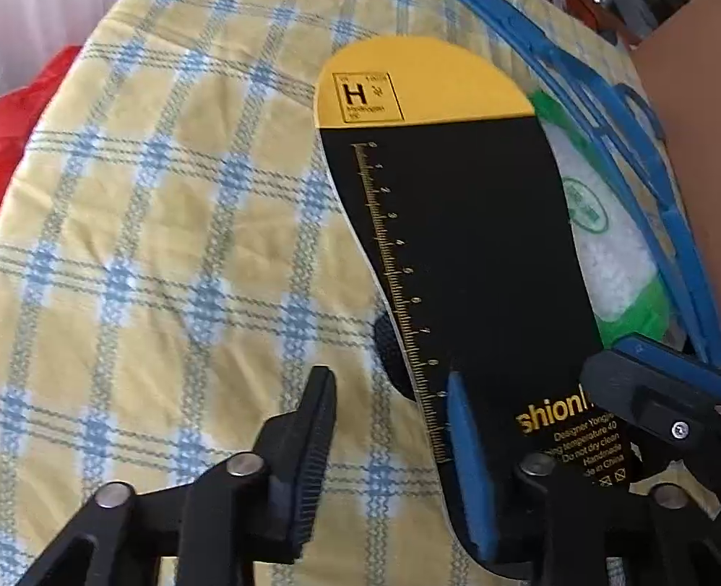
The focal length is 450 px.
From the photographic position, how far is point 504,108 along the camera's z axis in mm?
172

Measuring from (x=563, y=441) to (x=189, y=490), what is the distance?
0.111 meters

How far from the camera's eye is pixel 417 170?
151 millimetres

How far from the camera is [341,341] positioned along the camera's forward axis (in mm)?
143

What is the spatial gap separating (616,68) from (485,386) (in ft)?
1.005

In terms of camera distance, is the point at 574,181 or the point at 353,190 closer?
the point at 353,190

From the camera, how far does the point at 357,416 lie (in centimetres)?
13.8

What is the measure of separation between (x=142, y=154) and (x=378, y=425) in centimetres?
12.1

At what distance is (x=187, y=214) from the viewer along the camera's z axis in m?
0.137

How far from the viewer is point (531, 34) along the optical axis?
0.718ft

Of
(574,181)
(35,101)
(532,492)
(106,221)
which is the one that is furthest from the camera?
(35,101)

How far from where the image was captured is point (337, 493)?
0.128 meters

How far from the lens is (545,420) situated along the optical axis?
12.8 centimetres

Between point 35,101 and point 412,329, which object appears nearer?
point 412,329

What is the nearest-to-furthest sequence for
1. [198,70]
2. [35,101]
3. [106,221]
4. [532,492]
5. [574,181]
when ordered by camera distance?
[532,492]
[106,221]
[198,70]
[574,181]
[35,101]

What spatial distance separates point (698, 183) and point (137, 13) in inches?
13.95

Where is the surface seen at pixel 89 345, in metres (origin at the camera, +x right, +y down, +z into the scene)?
(-0.082, 0.017, 0.116)

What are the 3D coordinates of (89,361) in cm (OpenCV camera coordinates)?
(-8.1, 2.1, 11.5)

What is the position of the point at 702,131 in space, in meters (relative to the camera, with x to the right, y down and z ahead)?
(0.246, -0.114, 0.237)

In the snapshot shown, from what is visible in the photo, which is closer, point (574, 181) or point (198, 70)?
point (198, 70)

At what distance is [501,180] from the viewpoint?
6.14 inches

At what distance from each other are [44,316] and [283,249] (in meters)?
0.083

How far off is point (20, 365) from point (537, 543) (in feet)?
0.465
